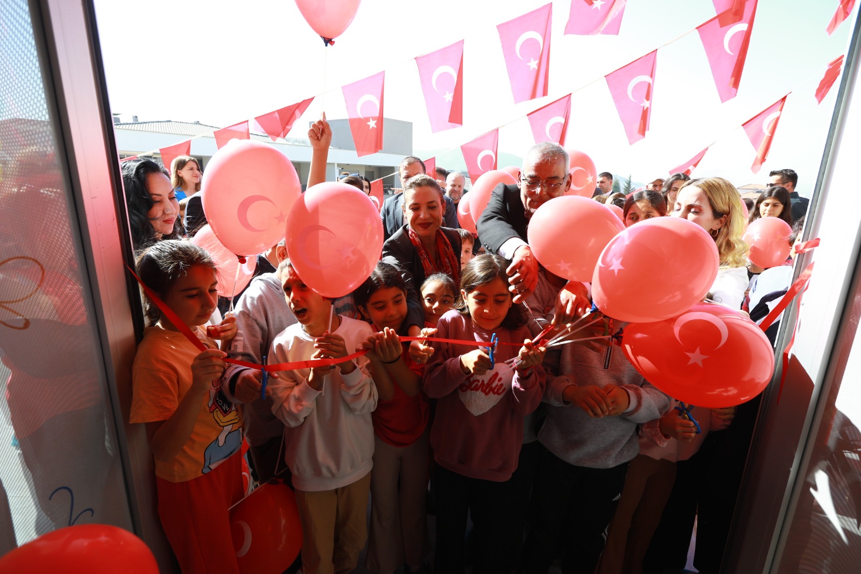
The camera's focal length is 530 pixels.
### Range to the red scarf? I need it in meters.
Looks like 2.14 metres.

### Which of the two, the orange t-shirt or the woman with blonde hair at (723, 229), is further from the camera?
The woman with blonde hair, it's more distant.

